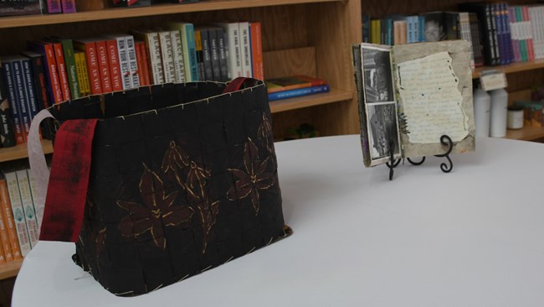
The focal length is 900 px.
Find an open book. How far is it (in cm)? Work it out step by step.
Position in the image: (414, 99)
Opposite edges: (361, 131), (469, 64)
Size in the image = sqrt((469 - 361)**2 + (131 - 64)**2) = 127 px
Physical size ~ 27.3 cm
Distance from the camera = focal length * physical size / size in the image = 900 * 27.3 / 127 = 193.5 cm
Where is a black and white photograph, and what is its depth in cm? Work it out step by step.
Position in the image: (382, 131)
Opposite edges: (382, 104), (384, 157)
Size in the image = sqrt((384 - 382)**2 + (157 - 104)**2) = 53 px
Physical size ~ 11.3 cm
Distance from the camera = focal length * physical size / size in the image = 900 * 11.3 / 53 = 191.9 cm
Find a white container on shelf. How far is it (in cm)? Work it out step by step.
Position in the image: (499, 112)
Opposite edges: (497, 137), (500, 89)
Size in the image = sqrt((500 - 497)**2 + (137 - 89)**2) = 48 px
Physical size ~ 19.5 cm
Distance from the camera = focal length * physical size / size in the image = 900 * 19.5 / 48 = 365.6 cm
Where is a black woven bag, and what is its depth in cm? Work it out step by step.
Position in the image: (173, 182)
Opposite edges: (75, 255), (269, 117)
Size in the image = sqrt((269 - 75)**2 + (255 - 117)**2) = 238 px
Physical size ~ 41.1 cm
Distance from the camera = focal length * physical size / size in the image = 900 * 41.1 / 238 = 155.4 cm
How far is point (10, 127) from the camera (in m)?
2.608
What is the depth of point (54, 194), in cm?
148.4
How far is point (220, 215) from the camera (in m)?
1.591
